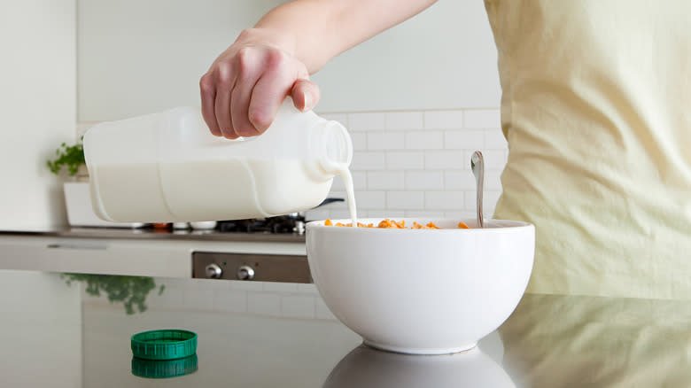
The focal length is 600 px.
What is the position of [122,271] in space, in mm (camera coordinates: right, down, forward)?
(-835, 291, 2266)

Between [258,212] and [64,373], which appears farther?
[258,212]

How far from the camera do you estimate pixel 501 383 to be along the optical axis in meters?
0.40

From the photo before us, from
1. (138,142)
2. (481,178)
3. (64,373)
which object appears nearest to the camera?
(64,373)

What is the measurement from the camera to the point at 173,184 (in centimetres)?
78

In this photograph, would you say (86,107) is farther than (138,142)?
Yes

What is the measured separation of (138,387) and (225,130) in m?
0.32

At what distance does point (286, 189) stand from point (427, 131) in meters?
1.89

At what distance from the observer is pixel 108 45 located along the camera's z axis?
295 cm

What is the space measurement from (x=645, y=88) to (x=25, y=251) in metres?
2.31

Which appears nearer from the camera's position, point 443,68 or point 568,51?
point 568,51

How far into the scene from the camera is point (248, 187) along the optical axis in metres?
0.76

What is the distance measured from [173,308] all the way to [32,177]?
2406 mm

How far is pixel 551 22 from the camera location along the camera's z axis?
0.89 meters

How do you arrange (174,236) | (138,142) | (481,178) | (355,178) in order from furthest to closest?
(355,178) → (174,236) → (138,142) → (481,178)

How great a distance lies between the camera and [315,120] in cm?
70

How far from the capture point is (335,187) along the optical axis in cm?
264

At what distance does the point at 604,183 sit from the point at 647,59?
18 centimetres

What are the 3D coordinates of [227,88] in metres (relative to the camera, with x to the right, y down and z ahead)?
(-0.12, -0.11, 0.62)

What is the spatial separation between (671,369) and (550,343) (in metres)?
0.10

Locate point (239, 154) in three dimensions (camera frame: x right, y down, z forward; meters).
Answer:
(-0.13, -0.05, 0.74)

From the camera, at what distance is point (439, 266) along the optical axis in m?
0.44

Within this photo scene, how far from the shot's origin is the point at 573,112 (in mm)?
882
